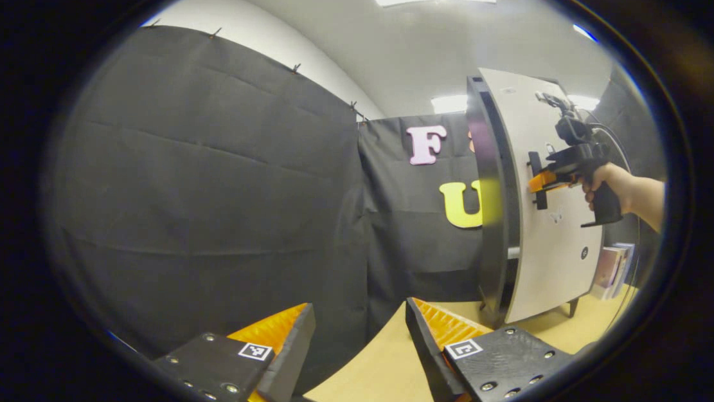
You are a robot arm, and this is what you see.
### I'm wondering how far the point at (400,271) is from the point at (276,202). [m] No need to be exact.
0.88

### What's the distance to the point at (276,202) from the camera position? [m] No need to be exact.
0.85

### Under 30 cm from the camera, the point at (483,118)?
No.

